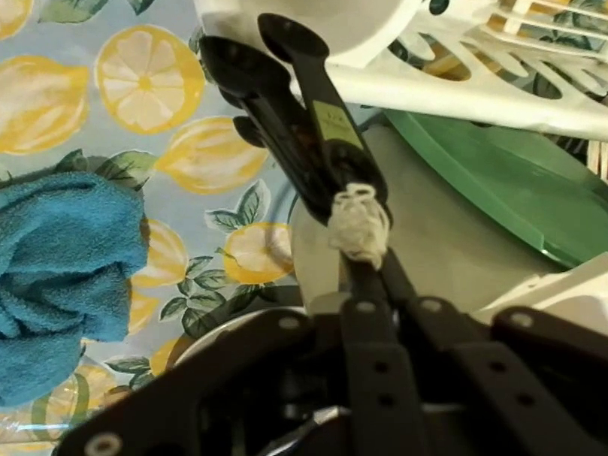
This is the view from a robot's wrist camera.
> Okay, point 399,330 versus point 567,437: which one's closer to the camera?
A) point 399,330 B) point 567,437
B
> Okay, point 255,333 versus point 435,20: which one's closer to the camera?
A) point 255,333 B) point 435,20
A
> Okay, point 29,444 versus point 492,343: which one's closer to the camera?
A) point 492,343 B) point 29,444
A
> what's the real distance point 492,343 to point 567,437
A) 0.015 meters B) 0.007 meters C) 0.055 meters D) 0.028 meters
D
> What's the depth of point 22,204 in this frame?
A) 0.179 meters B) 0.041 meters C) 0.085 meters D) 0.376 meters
D
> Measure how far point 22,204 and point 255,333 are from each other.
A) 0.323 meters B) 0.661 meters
A
